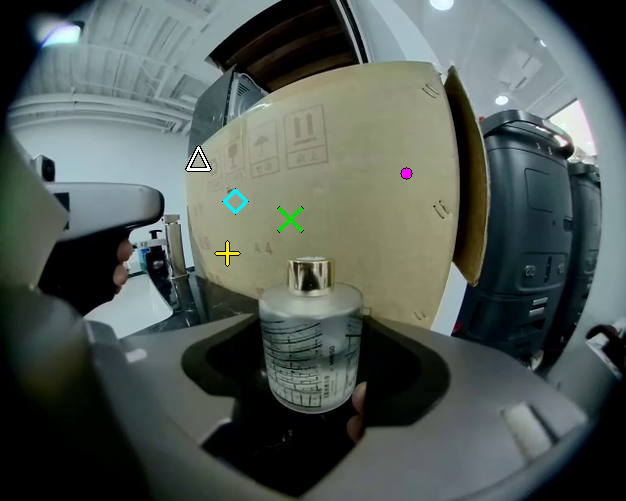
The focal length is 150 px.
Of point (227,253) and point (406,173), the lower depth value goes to point (406,173).
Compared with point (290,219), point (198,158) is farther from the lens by 5cm.
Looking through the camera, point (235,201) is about 20cm away.
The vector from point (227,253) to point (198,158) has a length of 21cm.
